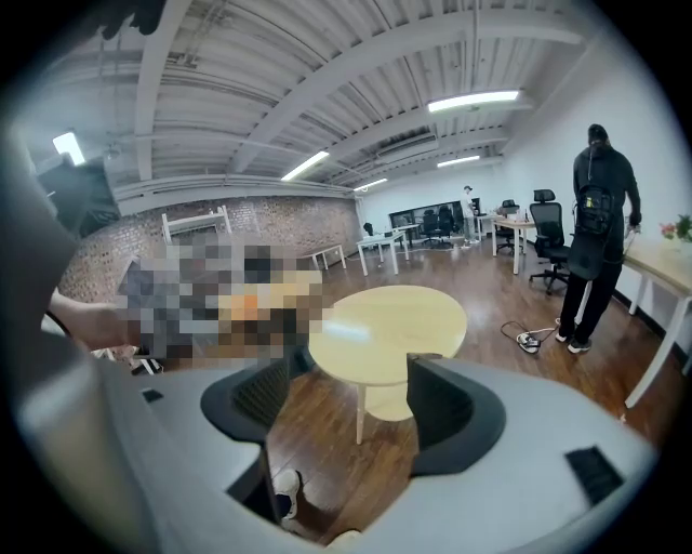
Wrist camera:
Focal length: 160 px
(1) I'm checking: the round table at (394, 325) further than 0.3 m from the camera? Write 1 for yes and 0 for no.
Solution: 1
(2) What is the depth value of point (321, 147)? No need to be exact. Reply in plain English.
Solution: Depth: 3.0 m.
(3) How far does the camera sit from point (469, 267)? No need to be exact. Reply in plain English.
Solution: Estimated at 2.5 m.
(4) Tell me the distance between the camera and point (388, 149). No need to be exact. Reply in plain English.
Solution: I'd estimate 3.2 m.
(5) depth from camera for point (319, 174)
No need to be exact. Reply in plain English.
Solution: The depth is 4.4 m.
